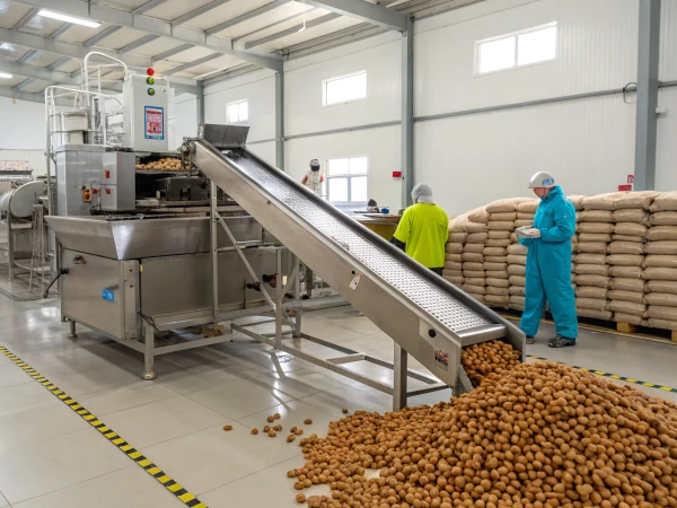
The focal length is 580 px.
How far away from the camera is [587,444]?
248 centimetres

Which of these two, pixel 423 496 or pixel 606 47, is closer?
pixel 423 496

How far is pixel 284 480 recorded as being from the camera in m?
2.87

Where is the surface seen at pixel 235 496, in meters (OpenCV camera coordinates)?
(-0.48, 1.13, 2.71)

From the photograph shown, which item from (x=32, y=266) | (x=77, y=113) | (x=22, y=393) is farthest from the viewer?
(x=32, y=266)

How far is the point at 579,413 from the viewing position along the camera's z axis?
2.54m

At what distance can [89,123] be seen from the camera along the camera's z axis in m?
7.28

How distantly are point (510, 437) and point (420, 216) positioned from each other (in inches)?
152

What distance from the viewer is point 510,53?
9926 millimetres

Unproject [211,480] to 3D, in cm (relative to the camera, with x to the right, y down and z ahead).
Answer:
(-63, 112, 287)

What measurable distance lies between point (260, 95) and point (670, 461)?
1467 cm

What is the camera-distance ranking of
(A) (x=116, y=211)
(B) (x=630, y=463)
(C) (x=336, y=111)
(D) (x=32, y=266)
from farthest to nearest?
1. (C) (x=336, y=111)
2. (D) (x=32, y=266)
3. (A) (x=116, y=211)
4. (B) (x=630, y=463)

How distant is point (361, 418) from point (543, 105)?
24.8 feet

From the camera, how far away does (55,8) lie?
10.1m

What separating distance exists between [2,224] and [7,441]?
27.7 ft

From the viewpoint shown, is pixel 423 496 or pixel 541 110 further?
pixel 541 110

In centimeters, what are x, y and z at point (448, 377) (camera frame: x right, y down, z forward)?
(58, 65, 304)

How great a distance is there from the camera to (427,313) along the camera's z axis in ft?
10.3

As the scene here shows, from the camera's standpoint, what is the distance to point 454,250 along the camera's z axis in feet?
23.7

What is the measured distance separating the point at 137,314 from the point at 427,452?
2735 mm

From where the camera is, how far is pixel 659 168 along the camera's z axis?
26.9ft

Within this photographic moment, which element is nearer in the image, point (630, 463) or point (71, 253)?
point (630, 463)

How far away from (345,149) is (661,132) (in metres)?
6.71
